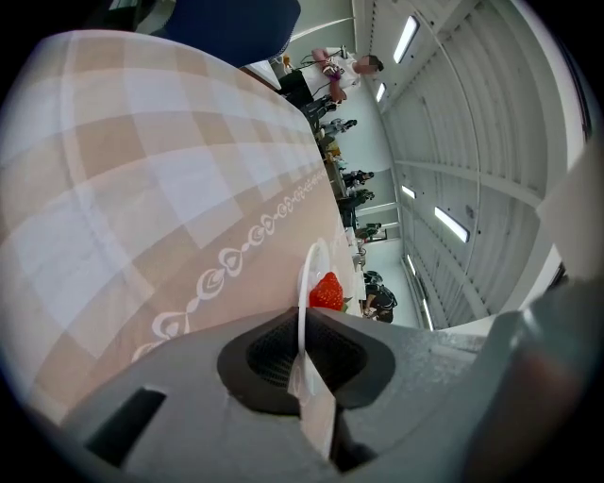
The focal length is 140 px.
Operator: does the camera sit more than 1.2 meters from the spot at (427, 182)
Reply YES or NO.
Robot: YES
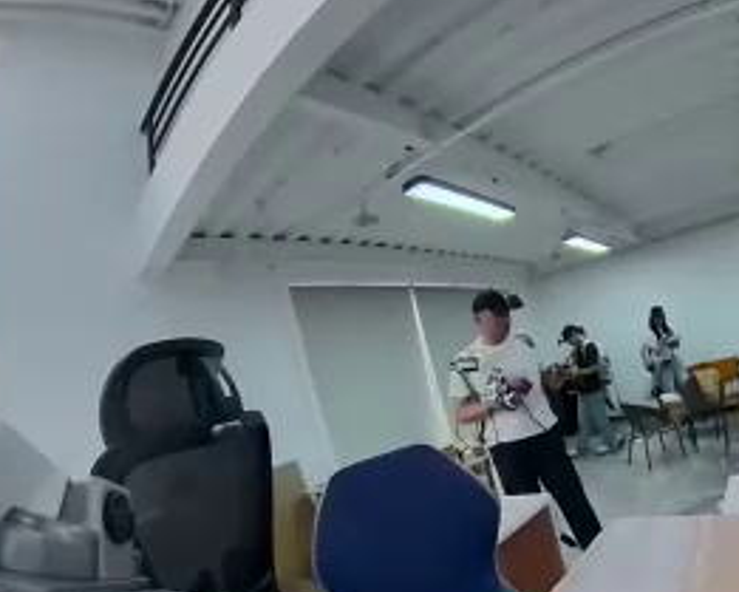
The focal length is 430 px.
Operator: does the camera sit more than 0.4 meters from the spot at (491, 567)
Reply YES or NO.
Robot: YES
